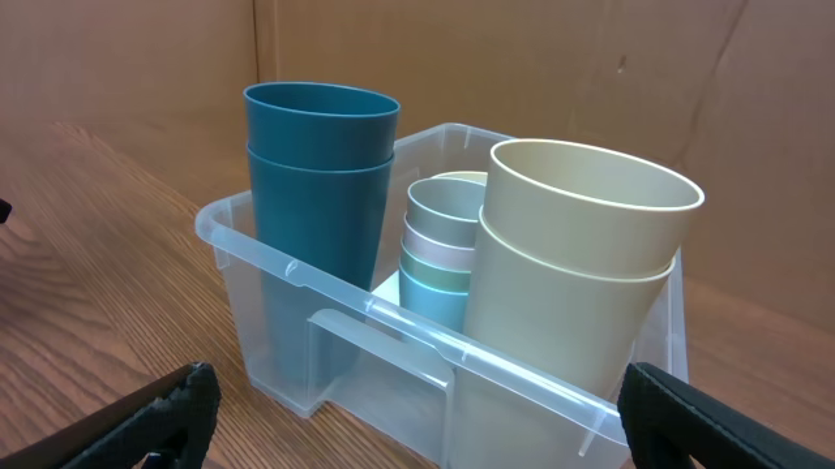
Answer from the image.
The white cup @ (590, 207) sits 157 mm from the camera.
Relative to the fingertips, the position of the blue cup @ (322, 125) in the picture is higher.
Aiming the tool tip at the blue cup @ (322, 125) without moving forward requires 47 mm to the left and 32 mm up.
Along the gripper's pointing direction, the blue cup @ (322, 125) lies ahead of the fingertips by 144 mm.
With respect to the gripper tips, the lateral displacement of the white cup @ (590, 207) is 65 mm to the right.
